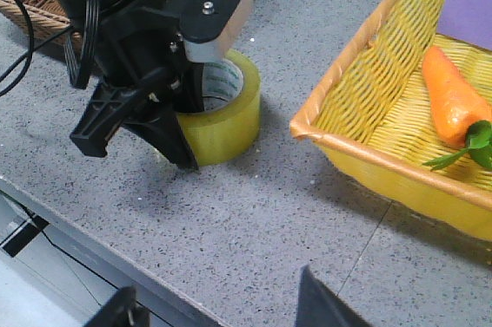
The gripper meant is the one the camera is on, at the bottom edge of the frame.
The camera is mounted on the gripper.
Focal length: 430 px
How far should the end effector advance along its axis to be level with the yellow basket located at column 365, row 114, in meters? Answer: 0.261 m
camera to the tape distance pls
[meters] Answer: 0.352 m
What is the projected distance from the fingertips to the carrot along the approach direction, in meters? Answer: 0.235 m
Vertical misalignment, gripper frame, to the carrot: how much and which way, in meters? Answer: up: 0.021 m
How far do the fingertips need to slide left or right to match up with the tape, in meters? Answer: right: 0.005 m
